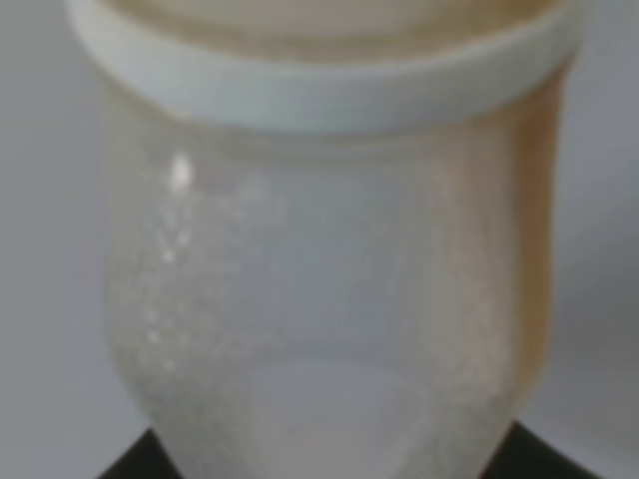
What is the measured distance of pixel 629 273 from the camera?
199 millimetres

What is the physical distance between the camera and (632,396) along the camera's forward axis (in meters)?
0.207
